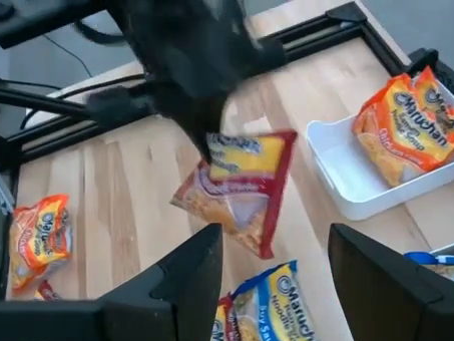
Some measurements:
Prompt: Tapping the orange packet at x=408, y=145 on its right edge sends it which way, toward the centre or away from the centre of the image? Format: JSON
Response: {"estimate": "toward the centre"}

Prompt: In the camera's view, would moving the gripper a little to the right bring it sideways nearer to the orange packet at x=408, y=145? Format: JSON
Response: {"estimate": "yes"}

